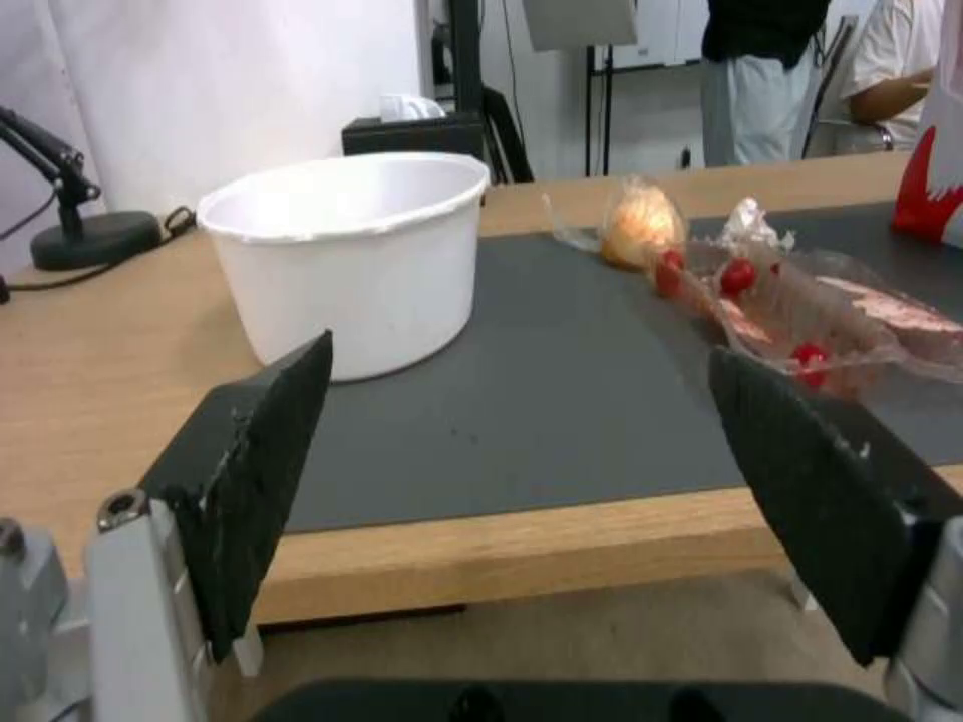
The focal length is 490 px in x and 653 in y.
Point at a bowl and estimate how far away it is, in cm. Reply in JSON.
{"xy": [346, 256], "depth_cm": 31.1}
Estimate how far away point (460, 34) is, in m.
0.878
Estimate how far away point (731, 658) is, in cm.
103.4
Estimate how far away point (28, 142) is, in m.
0.613
